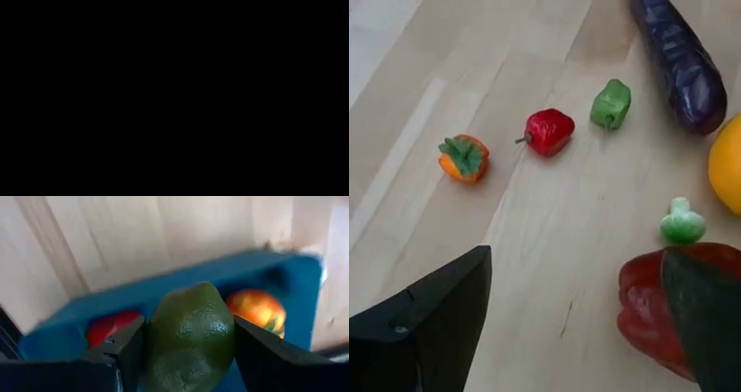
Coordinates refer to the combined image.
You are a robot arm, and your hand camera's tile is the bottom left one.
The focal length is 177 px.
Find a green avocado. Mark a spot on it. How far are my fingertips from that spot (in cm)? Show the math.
Where the fingertips would meet: pixel (190, 324), depth ≈ 10.9 cm
Green avocado: pixel (187, 338), depth ≈ 8.0 cm
Forward = object depth − fingertip depth = 8.0 − 10.9 = -2.9 cm
Right of the fingertips ≈ -0.4 cm
Down from the fingertips ≈ 0.1 cm
Total distance = √(forward² + right² + down²) = √((-2.9)² + (-0.4)² + 0.1²) = 2.9 cm
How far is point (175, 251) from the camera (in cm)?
18.9
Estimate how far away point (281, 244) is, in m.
0.203
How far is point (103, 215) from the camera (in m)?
0.164
